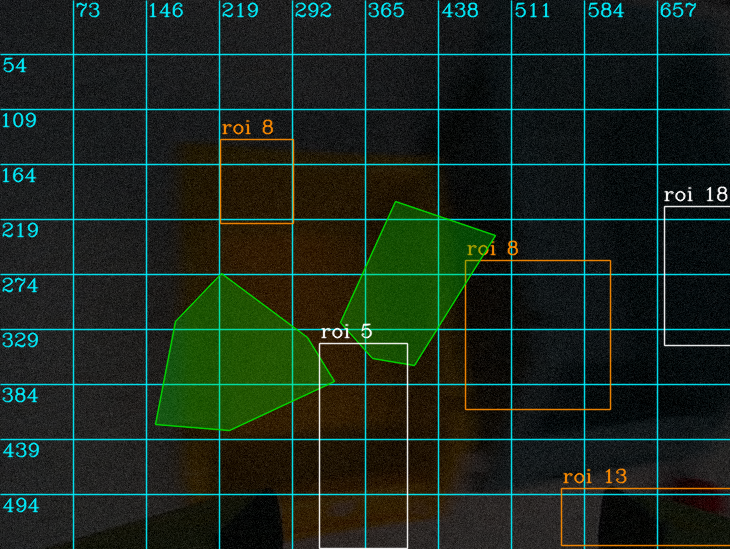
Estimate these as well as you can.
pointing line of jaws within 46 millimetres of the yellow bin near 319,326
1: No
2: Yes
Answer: 1: No
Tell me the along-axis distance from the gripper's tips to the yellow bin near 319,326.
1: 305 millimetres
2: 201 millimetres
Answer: 2: 201 millimetres
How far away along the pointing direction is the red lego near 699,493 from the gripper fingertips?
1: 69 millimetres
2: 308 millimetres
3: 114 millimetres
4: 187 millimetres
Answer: 4: 187 millimetres
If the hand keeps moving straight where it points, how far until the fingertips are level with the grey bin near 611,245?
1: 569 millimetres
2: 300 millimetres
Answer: 2: 300 millimetres
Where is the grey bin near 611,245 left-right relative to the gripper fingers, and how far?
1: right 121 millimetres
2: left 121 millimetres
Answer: 1: right 121 millimetres
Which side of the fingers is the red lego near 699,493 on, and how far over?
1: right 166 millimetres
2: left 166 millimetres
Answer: 1: right 166 millimetres
